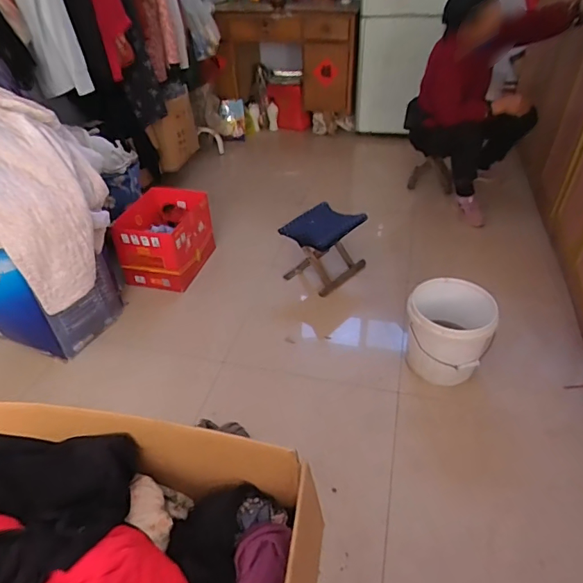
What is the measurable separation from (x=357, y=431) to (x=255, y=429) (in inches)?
11.11

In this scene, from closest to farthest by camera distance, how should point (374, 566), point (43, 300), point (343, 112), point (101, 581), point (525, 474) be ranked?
point (101, 581) < point (374, 566) < point (525, 474) < point (43, 300) < point (343, 112)

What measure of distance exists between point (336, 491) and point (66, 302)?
98.3 centimetres

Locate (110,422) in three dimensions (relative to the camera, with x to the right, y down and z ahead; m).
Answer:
(-0.221, 0.160, 0.550)

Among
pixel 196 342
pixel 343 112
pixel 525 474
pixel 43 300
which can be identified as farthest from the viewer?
pixel 343 112

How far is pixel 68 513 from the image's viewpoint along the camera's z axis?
49.3 cm

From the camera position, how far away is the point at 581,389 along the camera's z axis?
1309mm

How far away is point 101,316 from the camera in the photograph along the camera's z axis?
5.106 ft

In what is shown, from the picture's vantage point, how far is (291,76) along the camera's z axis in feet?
8.83

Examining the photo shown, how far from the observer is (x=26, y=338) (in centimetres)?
139.4

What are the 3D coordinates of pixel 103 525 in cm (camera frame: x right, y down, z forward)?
(-19.6, 24.4, 47.0)

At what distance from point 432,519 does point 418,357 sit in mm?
441

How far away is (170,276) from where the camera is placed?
5.528ft

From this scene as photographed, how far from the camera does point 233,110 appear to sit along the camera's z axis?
2.68 metres

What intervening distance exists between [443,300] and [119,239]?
3.749ft

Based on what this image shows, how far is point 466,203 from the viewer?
203.7cm

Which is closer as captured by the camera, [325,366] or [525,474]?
[525,474]

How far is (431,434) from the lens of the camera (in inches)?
49.84

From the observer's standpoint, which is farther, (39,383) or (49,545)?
(39,383)

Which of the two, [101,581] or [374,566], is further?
[374,566]

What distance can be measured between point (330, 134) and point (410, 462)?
2174 mm

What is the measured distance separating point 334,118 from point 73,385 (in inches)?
82.80

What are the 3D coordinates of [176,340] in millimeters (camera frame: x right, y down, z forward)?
(-419, 178, 1640)
